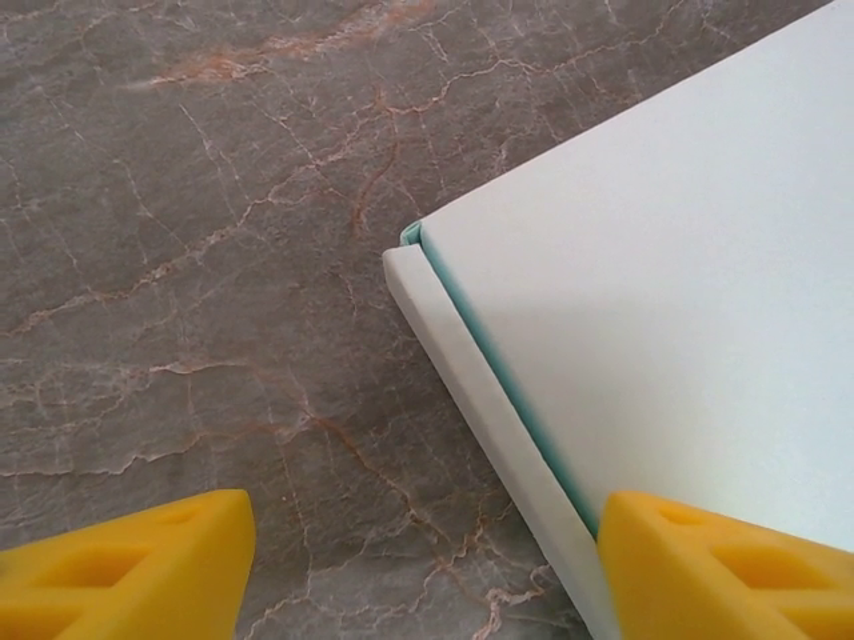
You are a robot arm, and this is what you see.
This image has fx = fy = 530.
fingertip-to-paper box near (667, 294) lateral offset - right 1.9 inches
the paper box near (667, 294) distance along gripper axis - 1.2 inches
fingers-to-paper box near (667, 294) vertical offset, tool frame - up 1.2 inches
